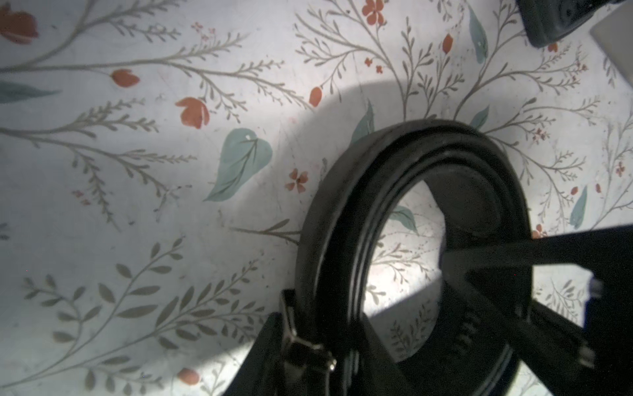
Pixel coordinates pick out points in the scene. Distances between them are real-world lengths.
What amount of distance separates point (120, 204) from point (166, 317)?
46 millimetres

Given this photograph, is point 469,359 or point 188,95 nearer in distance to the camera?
point 188,95

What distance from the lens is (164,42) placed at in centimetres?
8.4

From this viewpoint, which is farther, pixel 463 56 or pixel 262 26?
pixel 463 56

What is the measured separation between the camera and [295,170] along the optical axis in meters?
0.103

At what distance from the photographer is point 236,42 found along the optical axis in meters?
0.092

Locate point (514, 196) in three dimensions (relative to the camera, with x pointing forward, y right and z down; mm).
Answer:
(111, 99, -1)

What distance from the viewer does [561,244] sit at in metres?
0.086

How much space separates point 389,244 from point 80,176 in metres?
0.136

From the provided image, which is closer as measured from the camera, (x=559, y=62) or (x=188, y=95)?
(x=188, y=95)

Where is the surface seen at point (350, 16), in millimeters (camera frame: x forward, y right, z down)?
(106, 16, -81)

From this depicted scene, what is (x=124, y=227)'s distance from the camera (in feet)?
0.279

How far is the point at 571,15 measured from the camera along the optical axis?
132 millimetres

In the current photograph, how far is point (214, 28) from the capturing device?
8.9 cm

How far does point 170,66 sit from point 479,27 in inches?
6.48

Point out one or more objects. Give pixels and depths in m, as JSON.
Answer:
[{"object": "metal buckle", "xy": [304, 348], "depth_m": 0.078}]

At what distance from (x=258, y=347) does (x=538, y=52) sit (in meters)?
0.227

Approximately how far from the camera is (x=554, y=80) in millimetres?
153
